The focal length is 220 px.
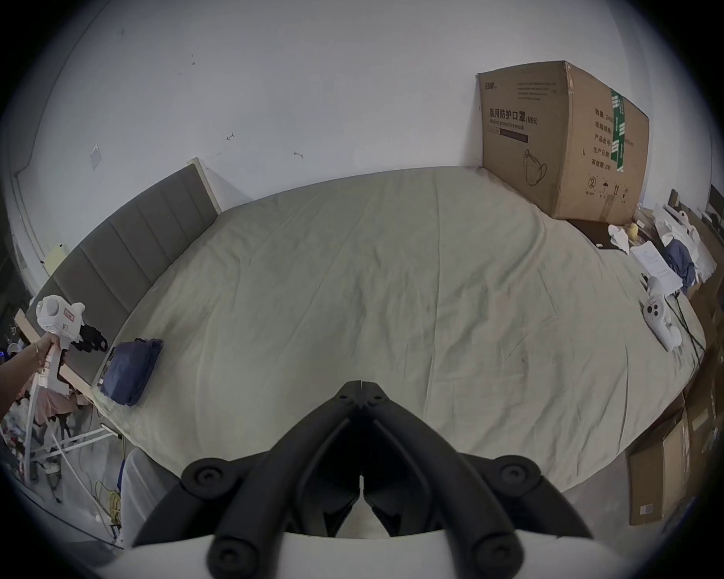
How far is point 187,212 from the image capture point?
33.21 inches

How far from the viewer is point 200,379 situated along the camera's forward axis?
0.986 ft

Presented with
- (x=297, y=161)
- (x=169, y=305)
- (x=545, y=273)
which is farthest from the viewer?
(x=297, y=161)

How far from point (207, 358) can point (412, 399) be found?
358 mm

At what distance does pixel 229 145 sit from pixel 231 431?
4.133ft

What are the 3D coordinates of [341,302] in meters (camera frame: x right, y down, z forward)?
(-0.035, 0.022, 0.379)

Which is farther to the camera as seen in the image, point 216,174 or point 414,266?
point 216,174

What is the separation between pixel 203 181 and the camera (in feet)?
3.11

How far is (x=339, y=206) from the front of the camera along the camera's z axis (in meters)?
0.70

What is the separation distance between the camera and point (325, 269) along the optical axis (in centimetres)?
45.6

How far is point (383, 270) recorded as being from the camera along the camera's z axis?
0.42 metres

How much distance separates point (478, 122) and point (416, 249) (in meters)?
0.92

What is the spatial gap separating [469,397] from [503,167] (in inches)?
37.00

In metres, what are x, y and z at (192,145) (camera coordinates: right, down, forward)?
(-0.945, -0.812, 0.826)

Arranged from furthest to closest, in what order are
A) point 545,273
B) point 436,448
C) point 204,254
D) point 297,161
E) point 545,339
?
point 297,161 → point 204,254 → point 545,273 → point 545,339 → point 436,448

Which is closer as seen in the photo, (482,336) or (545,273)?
(482,336)

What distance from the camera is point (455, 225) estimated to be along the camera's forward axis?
507 mm

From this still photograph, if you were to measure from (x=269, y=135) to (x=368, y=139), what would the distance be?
19.22 inches

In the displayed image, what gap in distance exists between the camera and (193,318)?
0.42 m

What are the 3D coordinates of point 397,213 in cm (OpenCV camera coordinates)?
(10.0, -21.4, 59.7)

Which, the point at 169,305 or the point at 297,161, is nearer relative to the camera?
the point at 169,305

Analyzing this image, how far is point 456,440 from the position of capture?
0.643 ft

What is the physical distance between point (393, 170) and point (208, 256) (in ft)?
2.99
